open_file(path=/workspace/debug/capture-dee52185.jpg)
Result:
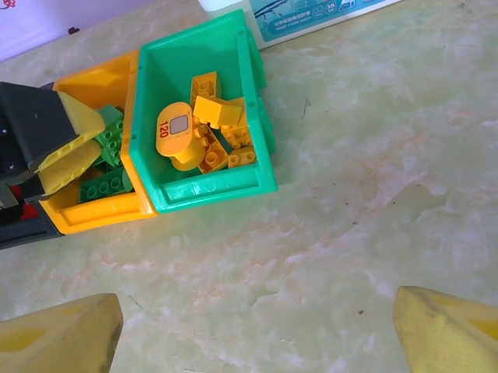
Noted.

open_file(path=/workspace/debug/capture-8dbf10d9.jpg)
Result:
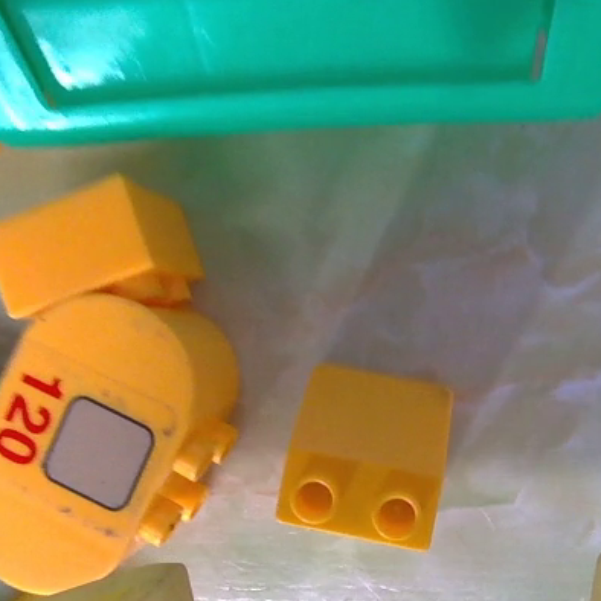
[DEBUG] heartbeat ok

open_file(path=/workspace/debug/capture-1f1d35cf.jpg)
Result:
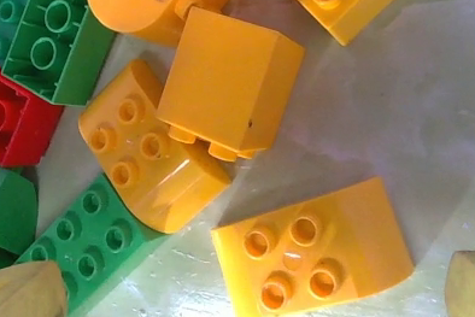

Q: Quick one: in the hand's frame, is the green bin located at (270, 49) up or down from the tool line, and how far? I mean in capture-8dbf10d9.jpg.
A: 77 mm up
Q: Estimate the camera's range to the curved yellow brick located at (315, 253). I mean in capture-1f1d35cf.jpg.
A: 142 mm
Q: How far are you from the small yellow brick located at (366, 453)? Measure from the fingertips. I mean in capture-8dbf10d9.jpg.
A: 36 mm
